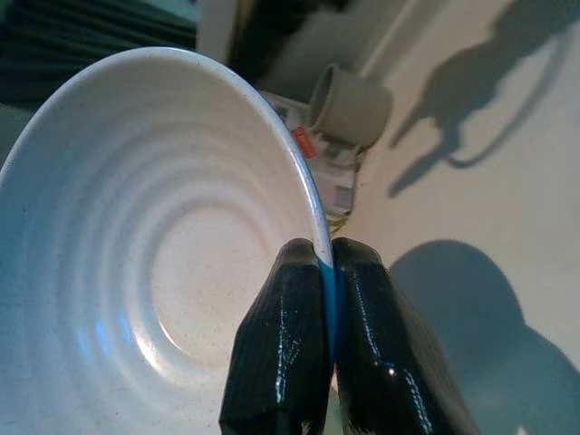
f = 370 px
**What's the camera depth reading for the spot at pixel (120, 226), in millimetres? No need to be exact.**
168

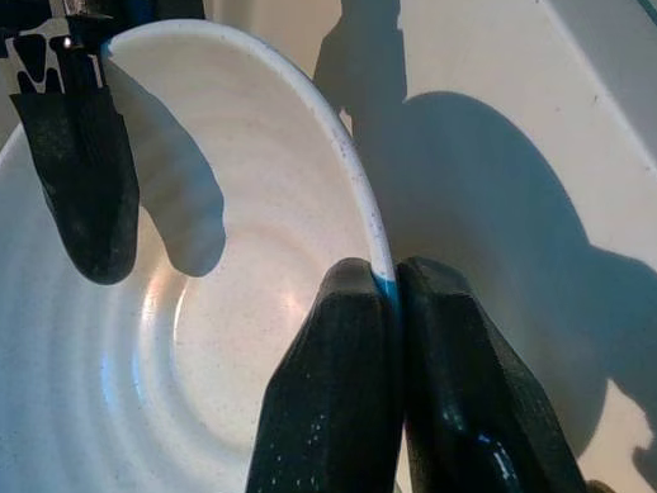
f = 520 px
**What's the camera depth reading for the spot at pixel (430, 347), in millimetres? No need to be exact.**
70

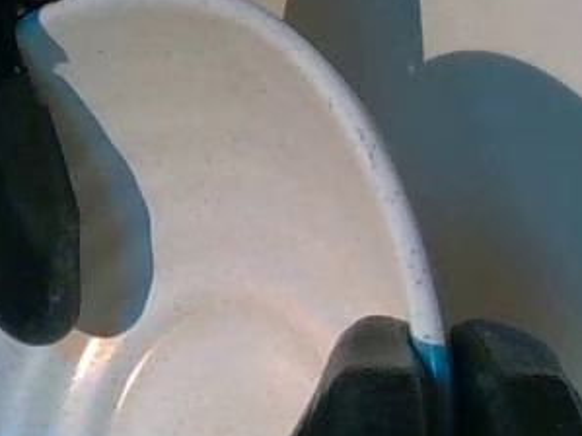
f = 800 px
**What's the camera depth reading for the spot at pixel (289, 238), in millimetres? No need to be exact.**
151

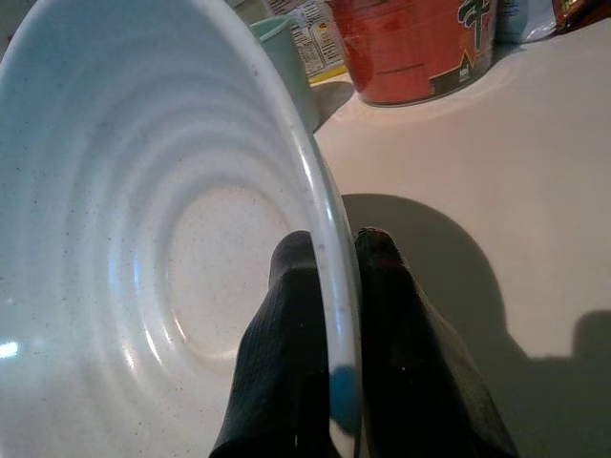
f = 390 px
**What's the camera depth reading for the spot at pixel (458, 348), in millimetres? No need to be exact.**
64

